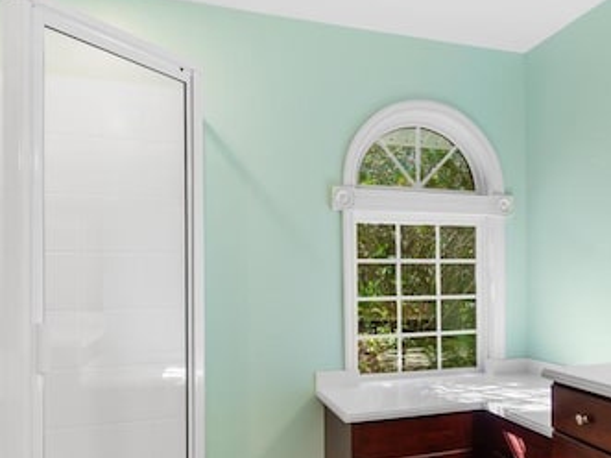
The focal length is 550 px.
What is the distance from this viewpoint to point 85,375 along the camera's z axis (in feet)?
6.93

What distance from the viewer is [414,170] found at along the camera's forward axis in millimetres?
2941

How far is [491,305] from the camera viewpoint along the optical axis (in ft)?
9.59

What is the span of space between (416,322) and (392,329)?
0.48 feet

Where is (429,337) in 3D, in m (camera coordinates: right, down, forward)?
(0.69, 0.60, 2.94)

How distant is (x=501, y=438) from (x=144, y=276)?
5.11ft

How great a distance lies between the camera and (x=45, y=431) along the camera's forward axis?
1.79 m

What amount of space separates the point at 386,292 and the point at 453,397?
0.71 meters

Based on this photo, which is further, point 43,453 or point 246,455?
point 246,455

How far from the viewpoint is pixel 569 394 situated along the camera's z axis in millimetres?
1597

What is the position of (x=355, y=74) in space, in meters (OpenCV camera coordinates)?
(0.27, -0.78, 2.83)

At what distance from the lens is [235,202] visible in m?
2.69

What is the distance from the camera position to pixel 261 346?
2664 mm

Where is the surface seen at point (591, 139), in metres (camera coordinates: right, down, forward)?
(1.34, -0.43, 2.40)

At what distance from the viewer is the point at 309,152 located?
2.77 meters

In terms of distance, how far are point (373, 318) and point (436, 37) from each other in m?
1.52

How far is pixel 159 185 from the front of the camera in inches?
88.8

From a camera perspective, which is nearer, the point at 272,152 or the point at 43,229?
the point at 43,229

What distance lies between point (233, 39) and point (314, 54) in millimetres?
381

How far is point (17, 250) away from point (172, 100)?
868 millimetres
